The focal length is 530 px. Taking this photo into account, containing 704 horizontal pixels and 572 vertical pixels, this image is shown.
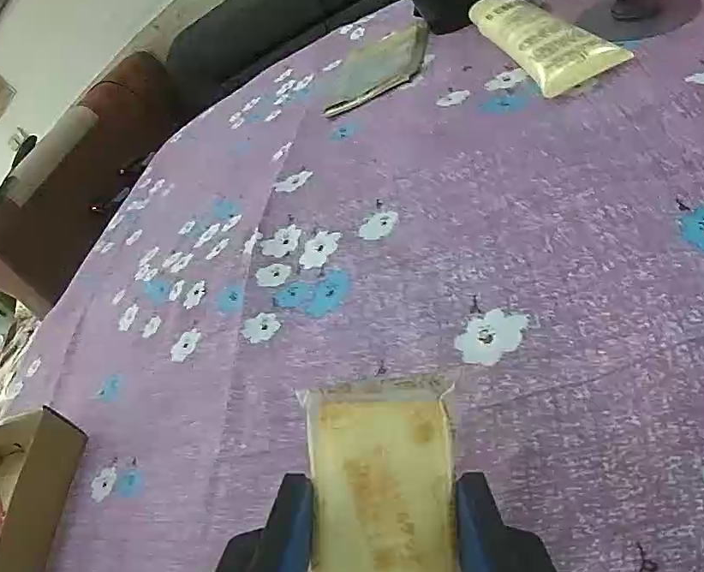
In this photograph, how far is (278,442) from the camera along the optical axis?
20.0 centimetres

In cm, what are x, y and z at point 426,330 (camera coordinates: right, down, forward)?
(2.7, 1.6, 19.1)

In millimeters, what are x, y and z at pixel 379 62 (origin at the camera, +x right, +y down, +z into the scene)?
(20, -184, 404)

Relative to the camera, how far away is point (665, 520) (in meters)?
0.100

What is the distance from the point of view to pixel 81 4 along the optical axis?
1.644 meters

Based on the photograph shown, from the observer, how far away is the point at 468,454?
0.147m

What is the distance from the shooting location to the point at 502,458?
0.456ft

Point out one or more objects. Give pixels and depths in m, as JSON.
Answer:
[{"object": "flat packet", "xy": [379, 68], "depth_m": 0.397}, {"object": "cream tube", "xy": [546, 42], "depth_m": 0.251}, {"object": "yellow wafer packet", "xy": [384, 526], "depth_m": 0.110}, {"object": "box", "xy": [37, 457], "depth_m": 0.273}]

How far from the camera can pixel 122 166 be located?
5.069 ft

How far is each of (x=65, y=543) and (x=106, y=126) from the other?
1.579 m

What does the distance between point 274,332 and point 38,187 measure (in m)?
1.407

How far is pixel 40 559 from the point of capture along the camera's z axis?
25.0 cm

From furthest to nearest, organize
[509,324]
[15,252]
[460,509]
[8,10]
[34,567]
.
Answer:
[8,10] → [15,252] → [34,567] → [509,324] → [460,509]

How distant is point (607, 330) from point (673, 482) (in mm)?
53

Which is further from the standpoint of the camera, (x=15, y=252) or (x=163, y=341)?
(x=15, y=252)

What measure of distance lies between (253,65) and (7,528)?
149.7 cm

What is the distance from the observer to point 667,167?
167mm

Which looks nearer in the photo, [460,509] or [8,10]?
[460,509]
